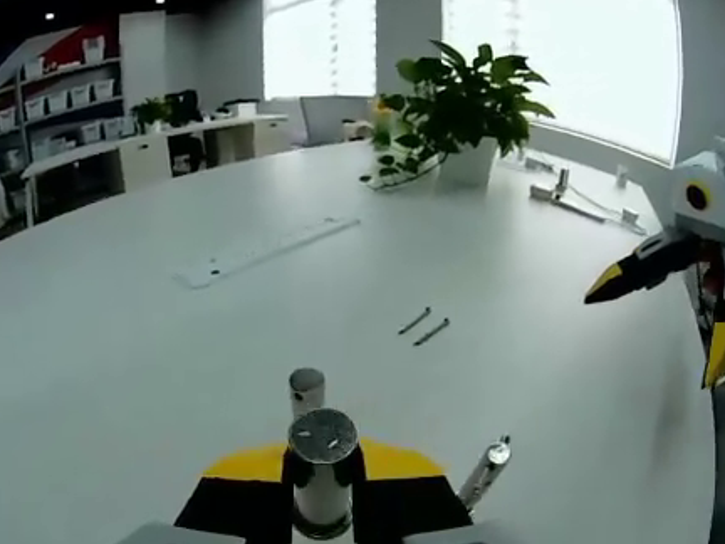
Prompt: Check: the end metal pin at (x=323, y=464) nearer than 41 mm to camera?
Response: No

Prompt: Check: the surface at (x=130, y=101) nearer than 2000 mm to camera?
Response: No

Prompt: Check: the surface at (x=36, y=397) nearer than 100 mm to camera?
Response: No

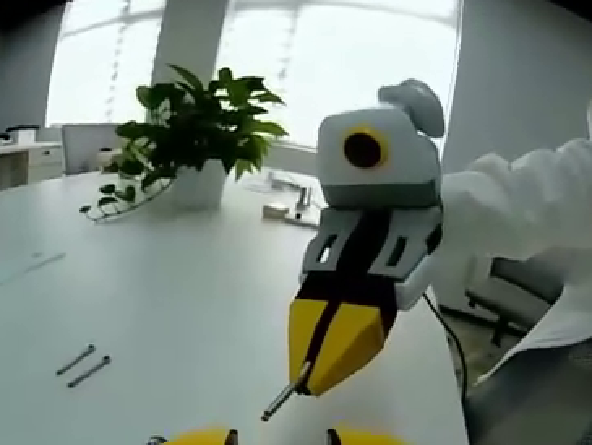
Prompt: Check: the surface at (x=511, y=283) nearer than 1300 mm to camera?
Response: No

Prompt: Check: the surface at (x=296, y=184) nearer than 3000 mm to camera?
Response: Yes

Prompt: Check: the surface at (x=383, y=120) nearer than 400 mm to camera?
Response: Yes

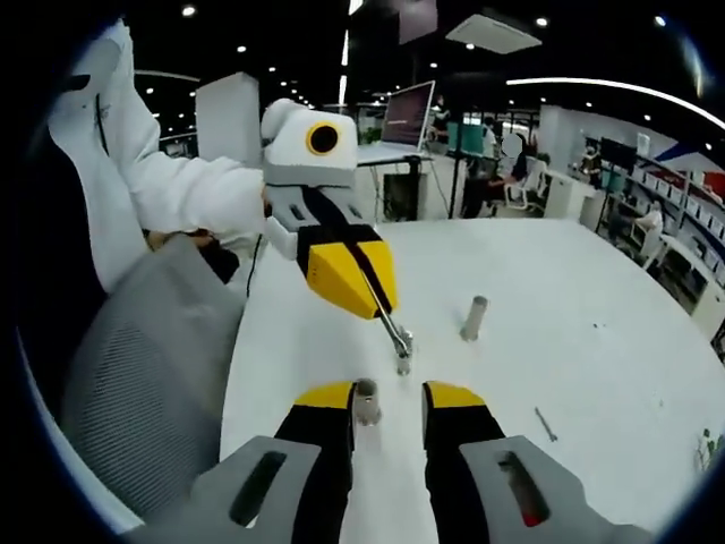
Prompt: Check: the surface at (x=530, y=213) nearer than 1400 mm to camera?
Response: No

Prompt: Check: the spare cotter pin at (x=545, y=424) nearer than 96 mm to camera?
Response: No

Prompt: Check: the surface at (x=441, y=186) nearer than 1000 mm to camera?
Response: No

